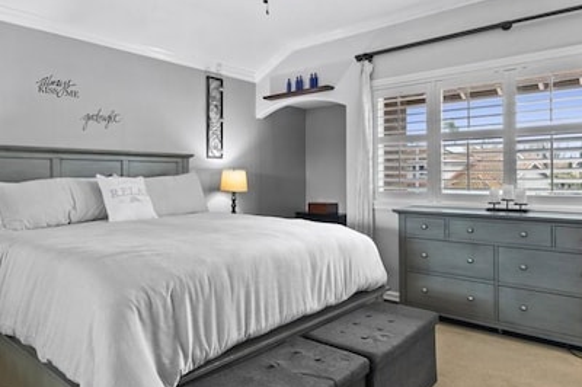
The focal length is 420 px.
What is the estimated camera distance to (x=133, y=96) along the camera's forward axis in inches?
167

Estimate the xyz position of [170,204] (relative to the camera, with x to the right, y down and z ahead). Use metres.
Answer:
(-1.13, 0.10, 3.88)

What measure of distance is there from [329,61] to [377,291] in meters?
2.82

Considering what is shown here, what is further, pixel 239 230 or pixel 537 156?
pixel 537 156

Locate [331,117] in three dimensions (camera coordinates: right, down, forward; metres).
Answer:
(0.54, -1.09, 6.03)

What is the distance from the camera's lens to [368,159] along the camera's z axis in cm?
452

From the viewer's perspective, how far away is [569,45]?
351 cm

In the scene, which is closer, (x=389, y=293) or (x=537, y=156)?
(x=537, y=156)

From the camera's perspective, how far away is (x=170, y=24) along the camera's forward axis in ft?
13.4

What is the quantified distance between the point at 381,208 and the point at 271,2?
2330 mm

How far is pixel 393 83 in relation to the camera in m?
4.40

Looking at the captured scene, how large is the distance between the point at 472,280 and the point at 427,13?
2.48m

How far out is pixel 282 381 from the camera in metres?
1.79

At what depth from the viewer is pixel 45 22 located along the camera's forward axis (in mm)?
3512

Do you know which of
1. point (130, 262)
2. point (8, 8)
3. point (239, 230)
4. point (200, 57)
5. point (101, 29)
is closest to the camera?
point (130, 262)

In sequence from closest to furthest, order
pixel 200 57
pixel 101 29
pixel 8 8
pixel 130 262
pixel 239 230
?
pixel 130 262 < pixel 239 230 < pixel 8 8 < pixel 101 29 < pixel 200 57

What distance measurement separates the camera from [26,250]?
6.97ft

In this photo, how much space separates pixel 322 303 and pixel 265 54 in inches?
142

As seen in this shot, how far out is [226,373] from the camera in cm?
185

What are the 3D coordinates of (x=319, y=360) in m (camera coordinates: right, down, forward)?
(0.12, 0.77, 2.02)

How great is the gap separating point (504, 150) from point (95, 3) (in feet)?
12.4

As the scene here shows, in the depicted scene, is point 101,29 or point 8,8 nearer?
point 8,8

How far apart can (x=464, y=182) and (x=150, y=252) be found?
3.13 meters
